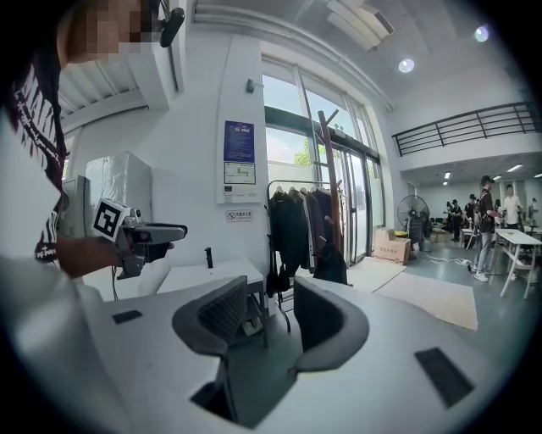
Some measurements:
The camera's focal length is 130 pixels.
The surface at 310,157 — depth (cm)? 193 centimeters
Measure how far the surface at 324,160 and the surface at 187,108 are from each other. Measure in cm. 210 centimeters
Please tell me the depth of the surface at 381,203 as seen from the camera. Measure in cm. 291 centimeters
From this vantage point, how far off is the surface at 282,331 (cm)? 105 centimeters
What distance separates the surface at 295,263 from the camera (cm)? 109 centimeters
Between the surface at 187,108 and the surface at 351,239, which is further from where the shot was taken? the surface at 351,239
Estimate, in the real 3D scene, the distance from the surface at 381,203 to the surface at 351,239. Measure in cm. 180 centimeters
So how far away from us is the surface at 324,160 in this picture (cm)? 203 centimeters
